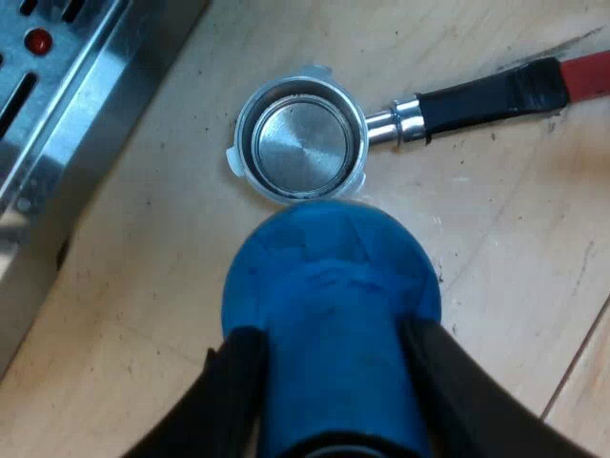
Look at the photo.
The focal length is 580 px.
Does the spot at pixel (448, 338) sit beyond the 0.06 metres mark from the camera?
Yes
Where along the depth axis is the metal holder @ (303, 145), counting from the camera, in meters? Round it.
0.28 metres
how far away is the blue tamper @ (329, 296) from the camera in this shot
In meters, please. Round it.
0.11 metres
